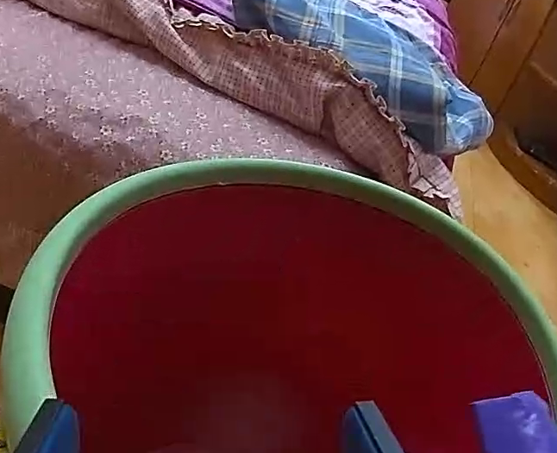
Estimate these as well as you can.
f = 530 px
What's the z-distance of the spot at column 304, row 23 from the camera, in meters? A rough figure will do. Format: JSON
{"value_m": 0.56}

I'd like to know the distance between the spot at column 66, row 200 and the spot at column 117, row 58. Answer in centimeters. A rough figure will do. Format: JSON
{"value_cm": 19}

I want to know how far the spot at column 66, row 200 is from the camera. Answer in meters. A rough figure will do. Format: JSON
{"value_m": 0.53}

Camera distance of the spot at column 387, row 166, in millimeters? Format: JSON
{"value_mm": 544}

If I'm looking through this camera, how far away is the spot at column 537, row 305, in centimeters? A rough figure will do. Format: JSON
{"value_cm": 25}

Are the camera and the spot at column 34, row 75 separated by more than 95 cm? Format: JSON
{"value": false}

